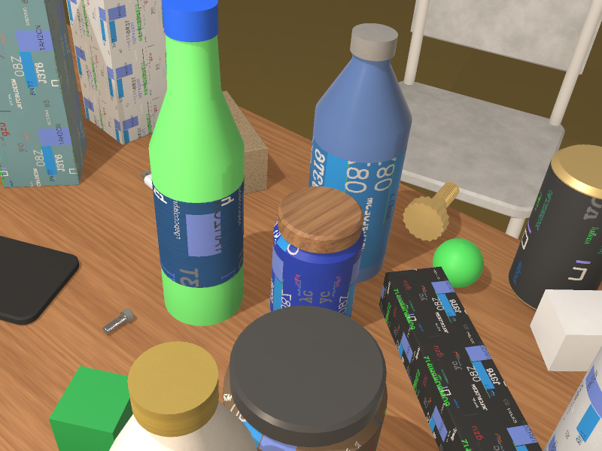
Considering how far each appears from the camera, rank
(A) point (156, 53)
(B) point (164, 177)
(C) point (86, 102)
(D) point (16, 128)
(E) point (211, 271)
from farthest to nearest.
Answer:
(C) point (86, 102), (A) point (156, 53), (D) point (16, 128), (E) point (211, 271), (B) point (164, 177)

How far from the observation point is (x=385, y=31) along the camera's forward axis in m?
0.423

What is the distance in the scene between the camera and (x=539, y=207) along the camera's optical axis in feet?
1.548

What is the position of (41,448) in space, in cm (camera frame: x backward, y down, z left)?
(-39.3, 13.6, 15.8)

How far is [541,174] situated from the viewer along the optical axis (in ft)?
4.613

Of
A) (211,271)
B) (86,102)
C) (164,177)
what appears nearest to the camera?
(164,177)

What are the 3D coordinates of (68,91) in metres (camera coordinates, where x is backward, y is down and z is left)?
(-0.563, -0.117, 0.203)

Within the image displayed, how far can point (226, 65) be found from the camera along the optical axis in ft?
8.932

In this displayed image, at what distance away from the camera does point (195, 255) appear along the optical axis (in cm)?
43.0

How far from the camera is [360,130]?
43.1cm

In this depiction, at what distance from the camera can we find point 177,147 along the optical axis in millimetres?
383

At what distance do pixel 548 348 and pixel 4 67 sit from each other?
47.0 centimetres

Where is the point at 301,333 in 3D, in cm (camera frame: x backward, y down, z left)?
(-31.1, 5.2, 0.0)

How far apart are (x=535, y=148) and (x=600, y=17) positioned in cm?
31.0

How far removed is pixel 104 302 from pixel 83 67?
0.272m

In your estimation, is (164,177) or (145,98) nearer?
(164,177)

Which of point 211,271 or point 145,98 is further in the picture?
point 145,98

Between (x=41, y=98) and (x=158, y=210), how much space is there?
0.193m

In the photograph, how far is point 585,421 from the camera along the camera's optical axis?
1.127 feet

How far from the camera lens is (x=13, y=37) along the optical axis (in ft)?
1.642

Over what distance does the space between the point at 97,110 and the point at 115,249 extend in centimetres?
19.4

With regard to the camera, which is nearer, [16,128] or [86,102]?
[16,128]

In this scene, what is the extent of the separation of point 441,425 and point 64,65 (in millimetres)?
419
